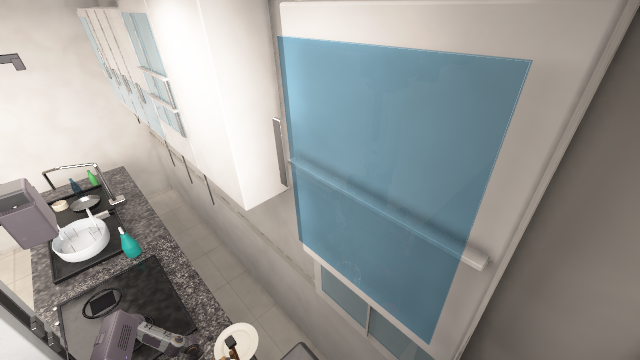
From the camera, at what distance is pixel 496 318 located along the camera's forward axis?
3.063 feet

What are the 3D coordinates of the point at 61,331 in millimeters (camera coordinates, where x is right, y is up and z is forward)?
(-1630, -955, 1748)

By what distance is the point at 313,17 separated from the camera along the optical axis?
66.6 cm

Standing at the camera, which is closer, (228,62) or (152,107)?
(228,62)

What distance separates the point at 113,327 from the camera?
94.6 cm

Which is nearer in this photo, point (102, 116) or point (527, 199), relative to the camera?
point (527, 199)

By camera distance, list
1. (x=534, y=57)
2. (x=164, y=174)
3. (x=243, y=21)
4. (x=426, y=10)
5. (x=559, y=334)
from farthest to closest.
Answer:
(x=164, y=174) → (x=243, y=21) → (x=559, y=334) → (x=426, y=10) → (x=534, y=57)

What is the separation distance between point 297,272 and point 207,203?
1.826m

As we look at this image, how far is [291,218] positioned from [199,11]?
1.203m

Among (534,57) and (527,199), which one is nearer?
(534,57)

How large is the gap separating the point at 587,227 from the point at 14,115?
497.6 cm

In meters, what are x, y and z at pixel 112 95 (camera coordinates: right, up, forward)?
(-2.824, 1.150, 3.772)

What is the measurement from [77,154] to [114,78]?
1.675 m

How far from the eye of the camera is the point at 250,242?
8.863 feet

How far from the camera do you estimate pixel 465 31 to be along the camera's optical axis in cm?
44.7

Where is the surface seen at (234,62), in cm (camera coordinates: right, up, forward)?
(-34.6, 47.5, 112.0)

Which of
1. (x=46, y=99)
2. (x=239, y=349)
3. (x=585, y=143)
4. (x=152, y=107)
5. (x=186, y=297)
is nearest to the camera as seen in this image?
(x=585, y=143)

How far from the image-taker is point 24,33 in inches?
119.53

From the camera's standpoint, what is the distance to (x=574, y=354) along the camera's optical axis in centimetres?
78.7

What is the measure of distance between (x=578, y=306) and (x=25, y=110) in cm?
499.6

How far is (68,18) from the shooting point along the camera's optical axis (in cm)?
321.8

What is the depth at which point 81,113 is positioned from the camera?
3.622 m

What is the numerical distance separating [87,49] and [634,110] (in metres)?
4.761
